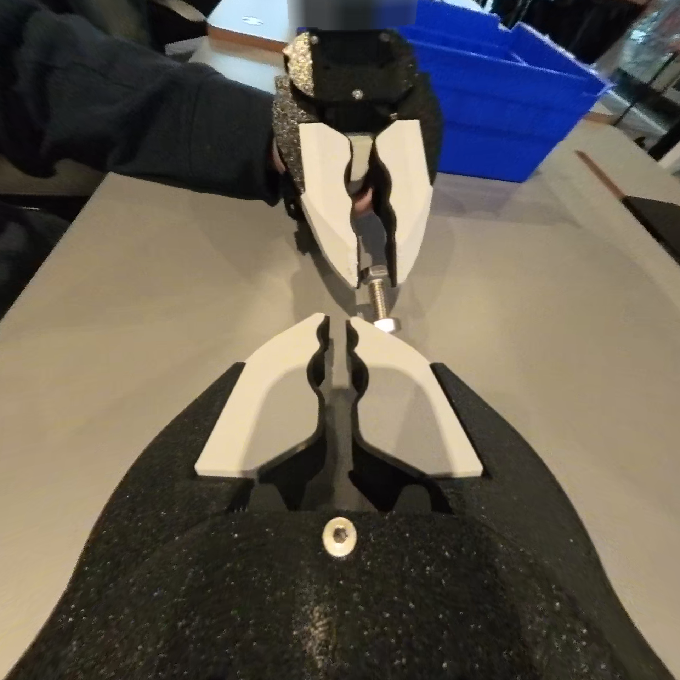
Operator: which one closer to camera, the spot at pixel x=421, y=49 or the threaded shaft at x=377, y=299?
Robot: The threaded shaft at x=377, y=299.
Operator: Find the distance between the spot at pixel x=616, y=554 and the camera. Measure in mm.
Robot: 149 millimetres.
Operator: Checking: how far is the spot at pixel x=154, y=212 from my camera right now, in mm?
Robot: 223 millimetres.
Operator: So how far is the threaded shaft at x=377, y=299 from the spot at pixel x=616, y=554, in mm?
Robot: 182 millimetres.
Operator: How far from the camera would you say the spot at pixel x=156, y=376 is, in mm?
Robot: 156 millimetres.
Operator: Quick one: depth of the spot at pixel x=456, y=487, in mm?
Robot: 60 millimetres.
Operator: Between the spot at pixel x=356, y=117 and the spot at pixel x=468, y=336, what's closest to the camera?
Robot: The spot at pixel x=356, y=117.
